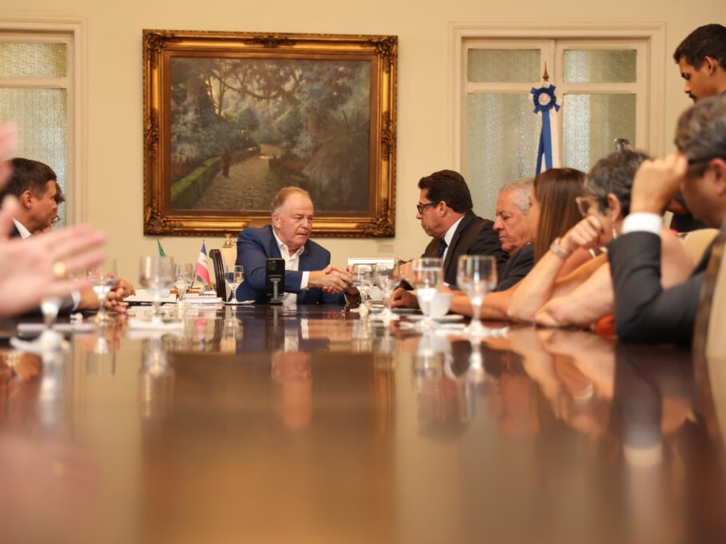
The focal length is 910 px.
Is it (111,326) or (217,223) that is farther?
(217,223)

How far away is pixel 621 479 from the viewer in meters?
0.73

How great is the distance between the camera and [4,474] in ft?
2.35

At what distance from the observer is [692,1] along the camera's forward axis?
306 inches

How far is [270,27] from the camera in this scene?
7.59 m

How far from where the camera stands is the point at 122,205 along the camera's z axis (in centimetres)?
763

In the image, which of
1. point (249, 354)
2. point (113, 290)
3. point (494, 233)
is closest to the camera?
point (249, 354)

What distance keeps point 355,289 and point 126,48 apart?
3635 mm

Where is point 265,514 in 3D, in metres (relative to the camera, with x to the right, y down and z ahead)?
(-0.07, 0.17, 0.63)

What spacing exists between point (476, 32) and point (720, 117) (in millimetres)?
5959

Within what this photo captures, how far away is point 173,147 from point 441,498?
7216mm

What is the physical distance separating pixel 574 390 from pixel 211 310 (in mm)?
2802

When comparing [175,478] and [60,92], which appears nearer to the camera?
[175,478]

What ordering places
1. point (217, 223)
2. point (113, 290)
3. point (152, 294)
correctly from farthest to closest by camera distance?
point (217, 223), point (113, 290), point (152, 294)

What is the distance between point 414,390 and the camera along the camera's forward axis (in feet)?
4.13

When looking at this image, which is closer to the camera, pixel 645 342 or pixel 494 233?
pixel 645 342

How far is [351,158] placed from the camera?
25.3 feet

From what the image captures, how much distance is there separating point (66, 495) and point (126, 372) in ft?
2.68

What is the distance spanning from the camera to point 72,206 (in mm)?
7709

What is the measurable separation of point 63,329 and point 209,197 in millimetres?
5291

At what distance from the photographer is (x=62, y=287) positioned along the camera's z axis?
1091 mm

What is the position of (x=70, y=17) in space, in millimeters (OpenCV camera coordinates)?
(-2423, -2106, 7521)

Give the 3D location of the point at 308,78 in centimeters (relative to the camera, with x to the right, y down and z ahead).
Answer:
(-46, -163, 765)
